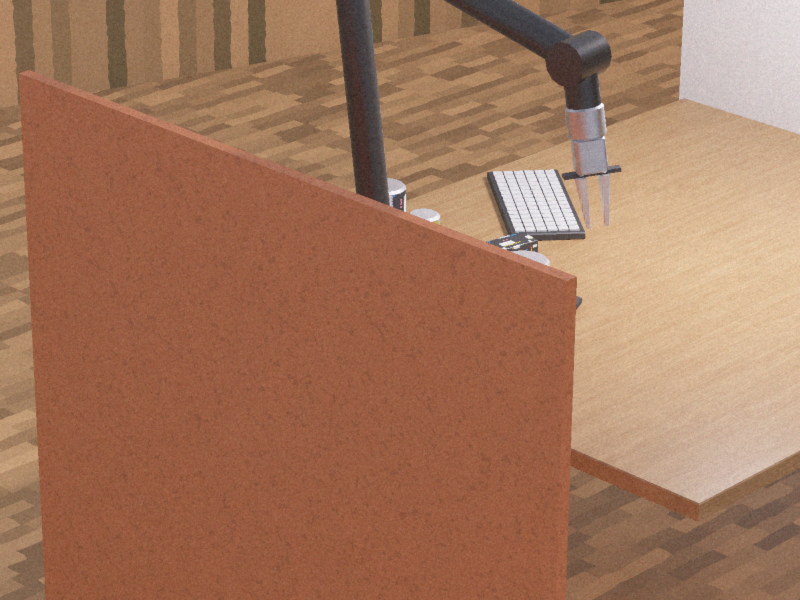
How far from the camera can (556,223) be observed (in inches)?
189.01

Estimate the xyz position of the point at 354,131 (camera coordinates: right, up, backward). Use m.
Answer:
(-0.070, 0.261, -4.293)

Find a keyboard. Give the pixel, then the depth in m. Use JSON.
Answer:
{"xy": [535, 204], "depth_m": 4.877}

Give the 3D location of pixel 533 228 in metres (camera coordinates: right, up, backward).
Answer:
(0.230, 0.123, -4.776)

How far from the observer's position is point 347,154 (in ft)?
22.871

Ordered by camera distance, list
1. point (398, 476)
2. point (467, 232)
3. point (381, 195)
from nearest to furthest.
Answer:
1. point (398, 476)
2. point (381, 195)
3. point (467, 232)

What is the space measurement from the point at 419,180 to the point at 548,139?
0.442m

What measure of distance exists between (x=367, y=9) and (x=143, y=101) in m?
3.147

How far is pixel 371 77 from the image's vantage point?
13.992ft

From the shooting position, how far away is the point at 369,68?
167.67 inches

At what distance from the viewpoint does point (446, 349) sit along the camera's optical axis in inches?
145.86

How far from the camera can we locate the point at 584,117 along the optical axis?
4.009 meters

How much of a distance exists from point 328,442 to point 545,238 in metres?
0.950

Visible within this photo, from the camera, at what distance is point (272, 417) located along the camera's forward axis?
4015 mm

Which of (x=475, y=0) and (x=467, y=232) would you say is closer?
(x=475, y=0)

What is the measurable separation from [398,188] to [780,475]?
97.1 centimetres

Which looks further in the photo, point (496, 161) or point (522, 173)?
point (496, 161)

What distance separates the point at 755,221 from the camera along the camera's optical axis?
4.857 metres
